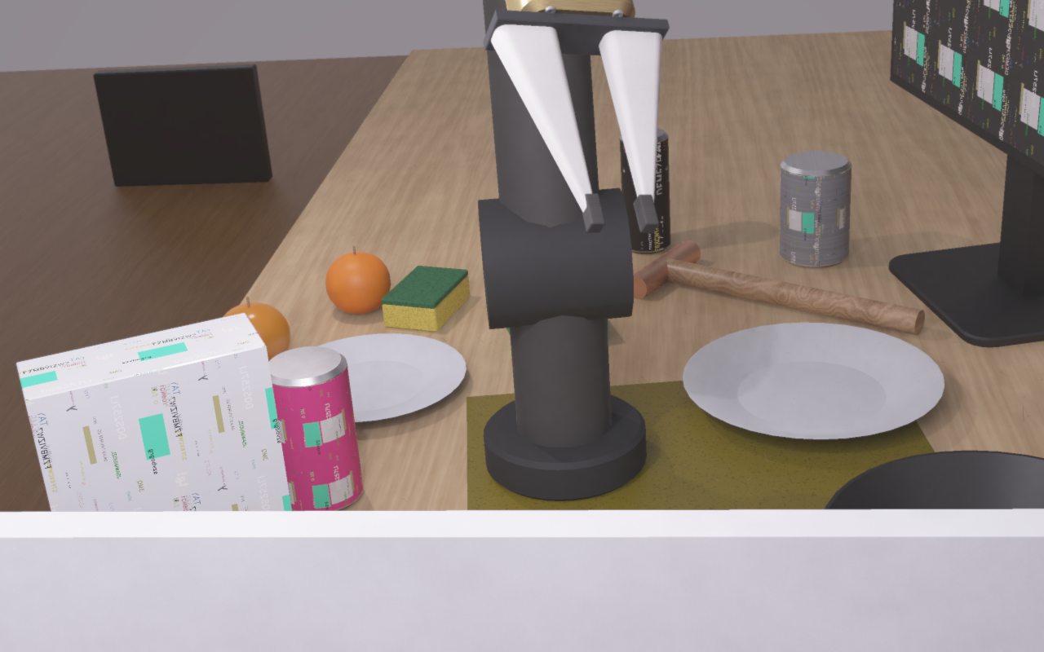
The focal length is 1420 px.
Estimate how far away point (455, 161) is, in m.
1.94
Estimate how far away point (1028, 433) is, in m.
1.18
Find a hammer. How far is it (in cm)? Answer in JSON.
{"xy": [771, 291], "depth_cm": 142.7}
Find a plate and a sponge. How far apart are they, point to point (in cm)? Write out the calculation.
Plate: at (813, 381), depth ≈ 127.7 cm
Sponge: at (426, 298), depth ≈ 143.4 cm
Gap in the image plane ≈ 36.7 cm
Depth gap = 143.4 − 127.7 = 15.7 cm
Distance = √(gap in the image plane² + depth gap²) = √(36.7² + 15.7²) = 39.9 cm
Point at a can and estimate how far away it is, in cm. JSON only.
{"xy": [316, 428], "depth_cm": 109.7}
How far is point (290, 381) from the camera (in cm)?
108.2
